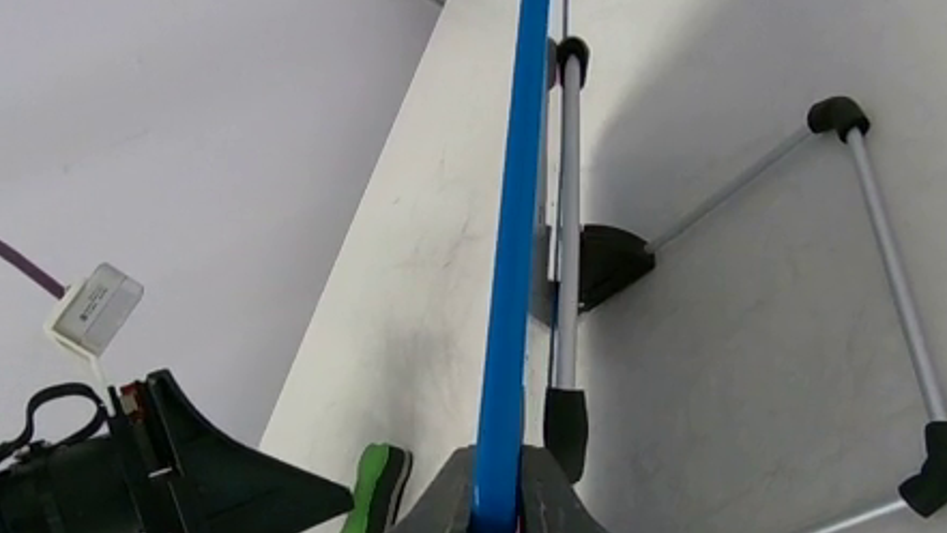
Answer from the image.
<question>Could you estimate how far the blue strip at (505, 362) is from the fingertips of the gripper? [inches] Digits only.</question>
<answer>1.3</answer>
